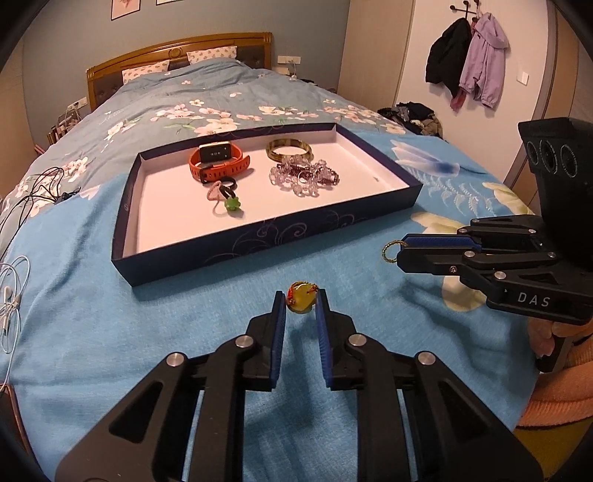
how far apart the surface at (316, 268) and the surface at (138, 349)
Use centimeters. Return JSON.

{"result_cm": 14.4}

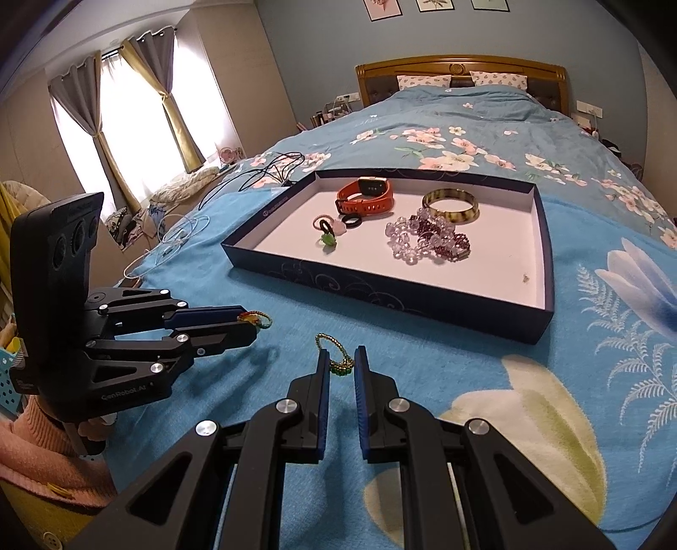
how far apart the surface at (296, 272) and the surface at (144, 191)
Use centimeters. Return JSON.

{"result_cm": 252.5}

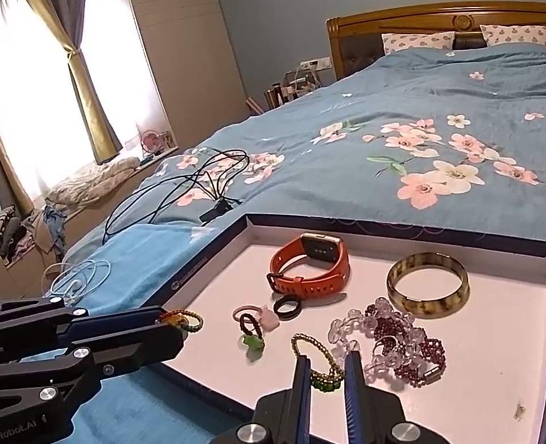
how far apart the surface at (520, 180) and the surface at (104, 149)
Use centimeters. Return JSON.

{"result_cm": 255.8}

